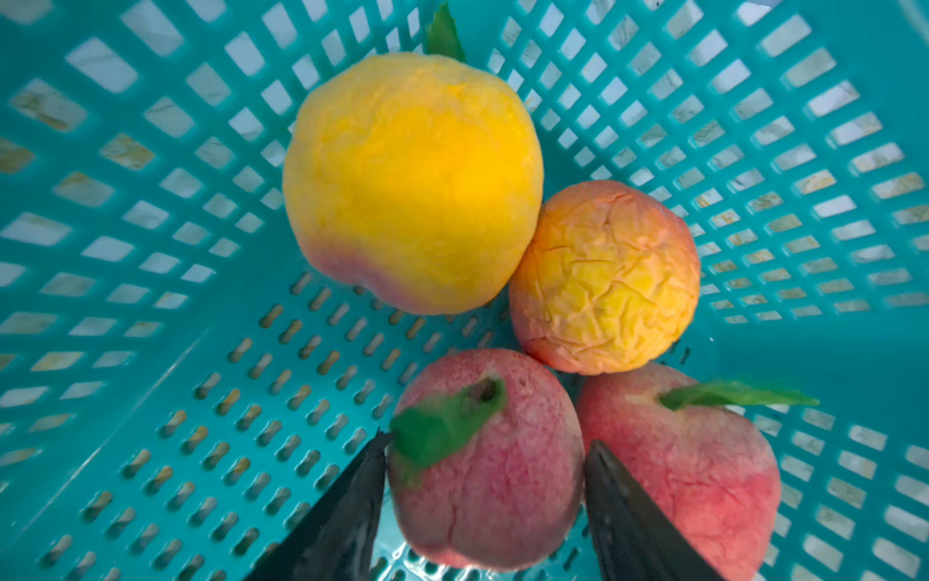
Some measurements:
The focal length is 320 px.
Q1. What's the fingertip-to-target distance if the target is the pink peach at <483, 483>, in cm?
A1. 1.3

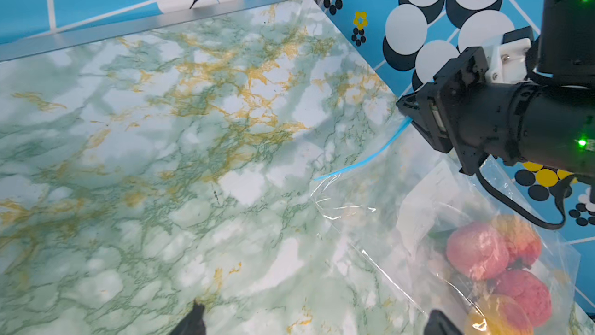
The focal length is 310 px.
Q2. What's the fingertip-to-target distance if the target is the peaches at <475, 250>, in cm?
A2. 34.7

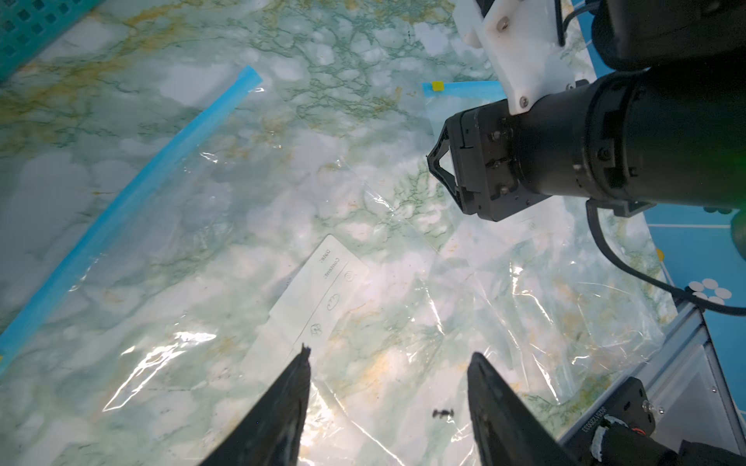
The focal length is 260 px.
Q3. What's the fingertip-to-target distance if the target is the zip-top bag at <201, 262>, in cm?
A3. 18.7

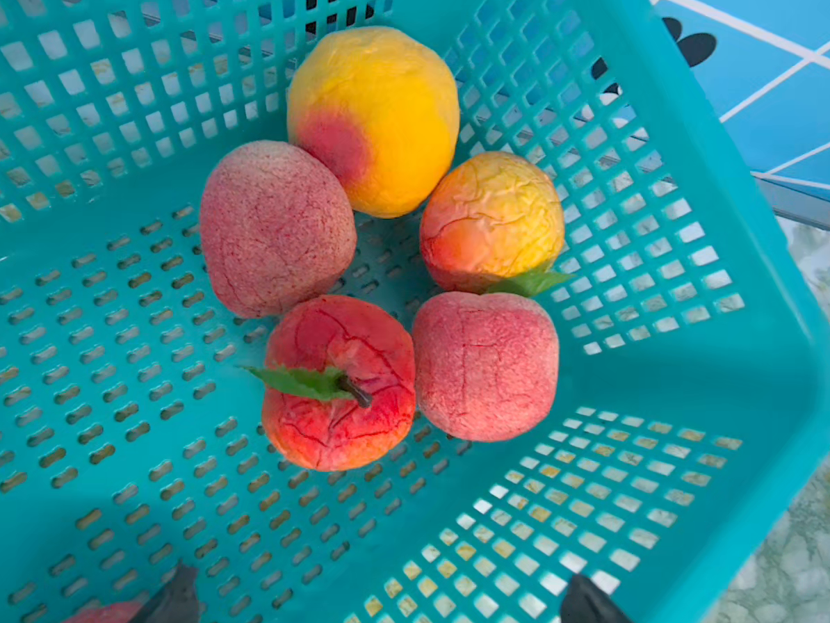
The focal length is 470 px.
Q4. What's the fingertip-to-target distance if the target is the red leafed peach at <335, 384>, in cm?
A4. 8.6

